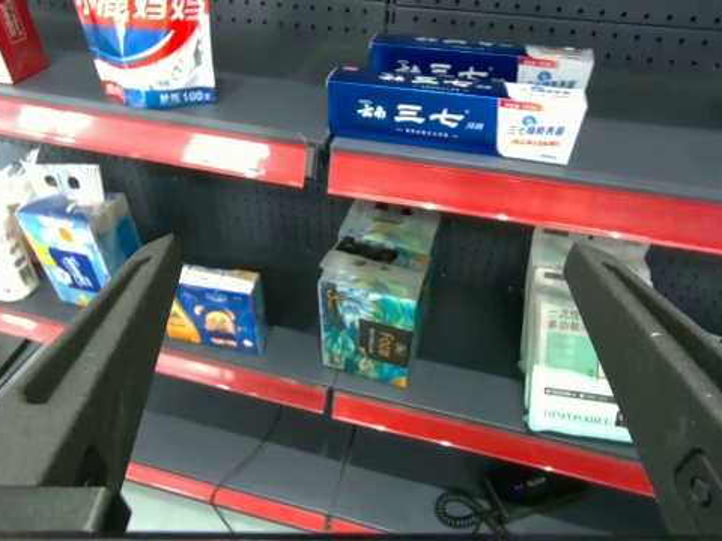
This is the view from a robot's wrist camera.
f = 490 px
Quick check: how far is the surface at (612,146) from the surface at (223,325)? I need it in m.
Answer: 0.556m
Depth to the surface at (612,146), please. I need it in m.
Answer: 0.488m
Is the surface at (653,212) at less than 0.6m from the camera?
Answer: yes
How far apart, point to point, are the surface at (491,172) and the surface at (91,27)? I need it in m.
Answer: 0.421m
